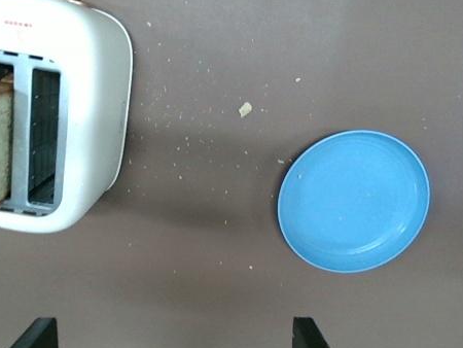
(1) Can I get the width of the blue plate? Use mm. Reply in plain English.
Solution: The span of the blue plate from edge to edge is 197 mm.
(2) How far is the white toaster from me, looking through this camera? Use mm. Reply in plain English.
Solution: Judging by eye, the white toaster is 349 mm from the camera.
(3) Give the depth of the blue plate relative to the camera. Use mm. Reply in plain English.
Solution: The distance between the lens and the blue plate is 537 mm.
